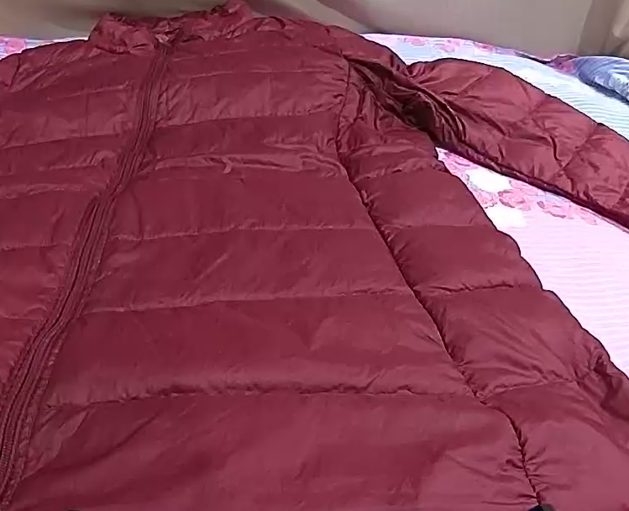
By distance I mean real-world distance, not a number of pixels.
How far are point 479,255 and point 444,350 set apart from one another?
0.314ft

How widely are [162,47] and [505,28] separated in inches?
17.86

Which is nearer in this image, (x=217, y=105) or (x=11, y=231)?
(x=11, y=231)

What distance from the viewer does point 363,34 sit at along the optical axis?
0.640 meters

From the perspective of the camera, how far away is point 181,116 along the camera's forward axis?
17.95 inches

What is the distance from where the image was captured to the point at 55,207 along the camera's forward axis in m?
0.320

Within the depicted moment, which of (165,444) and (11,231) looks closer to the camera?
(165,444)

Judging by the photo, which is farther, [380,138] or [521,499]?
[380,138]

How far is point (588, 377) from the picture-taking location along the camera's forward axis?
248 millimetres

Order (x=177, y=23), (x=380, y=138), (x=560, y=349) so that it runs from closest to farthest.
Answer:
1. (x=560, y=349)
2. (x=380, y=138)
3. (x=177, y=23)

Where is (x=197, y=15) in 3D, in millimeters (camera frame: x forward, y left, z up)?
(597, 143, 311)

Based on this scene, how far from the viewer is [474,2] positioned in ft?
2.039

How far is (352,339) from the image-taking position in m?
0.239

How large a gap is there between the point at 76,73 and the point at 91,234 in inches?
11.68

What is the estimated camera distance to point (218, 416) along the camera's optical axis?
184 mm

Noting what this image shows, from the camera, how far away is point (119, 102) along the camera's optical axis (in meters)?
0.453

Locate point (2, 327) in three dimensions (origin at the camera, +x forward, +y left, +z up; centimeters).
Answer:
(22.5, 15.6, -2.9)

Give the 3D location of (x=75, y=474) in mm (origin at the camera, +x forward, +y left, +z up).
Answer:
(157, 86, -74)

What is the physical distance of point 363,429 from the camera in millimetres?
189

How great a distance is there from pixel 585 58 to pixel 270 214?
21.32 inches

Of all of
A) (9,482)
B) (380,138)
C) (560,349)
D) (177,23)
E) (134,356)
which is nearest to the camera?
(9,482)

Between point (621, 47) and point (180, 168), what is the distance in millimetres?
598

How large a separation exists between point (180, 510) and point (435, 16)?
0.670 metres
